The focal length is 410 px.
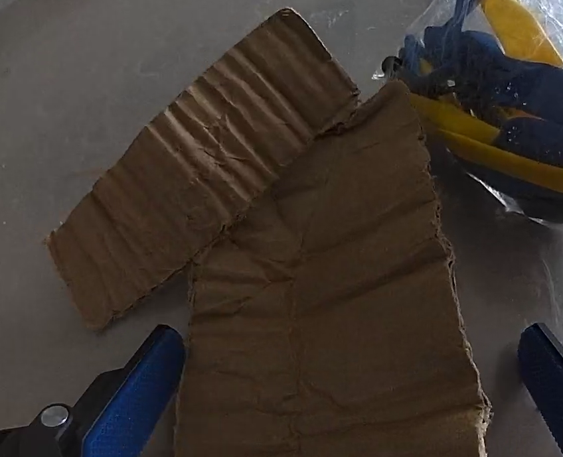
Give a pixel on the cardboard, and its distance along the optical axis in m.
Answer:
[326, 373], 0.102 m

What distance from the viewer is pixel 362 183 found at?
116 mm

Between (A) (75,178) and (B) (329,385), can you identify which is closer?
(B) (329,385)

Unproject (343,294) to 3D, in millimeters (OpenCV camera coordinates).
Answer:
(16, 18, 108)

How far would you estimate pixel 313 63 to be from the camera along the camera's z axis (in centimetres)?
11.7

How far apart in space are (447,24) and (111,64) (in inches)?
7.33

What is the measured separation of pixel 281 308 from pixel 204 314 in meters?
0.022

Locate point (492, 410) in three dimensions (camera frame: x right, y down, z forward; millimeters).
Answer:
(58, 52, 96)

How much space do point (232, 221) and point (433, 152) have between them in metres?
0.082

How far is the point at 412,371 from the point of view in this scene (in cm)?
9.0

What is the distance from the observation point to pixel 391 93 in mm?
121

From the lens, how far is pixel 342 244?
11.3cm

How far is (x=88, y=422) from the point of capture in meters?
0.072

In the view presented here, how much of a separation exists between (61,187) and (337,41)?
0.151 metres

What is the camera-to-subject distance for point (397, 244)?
0.104 m

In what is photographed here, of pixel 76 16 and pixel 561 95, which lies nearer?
pixel 561 95

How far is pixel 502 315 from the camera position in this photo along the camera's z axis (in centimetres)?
11.0
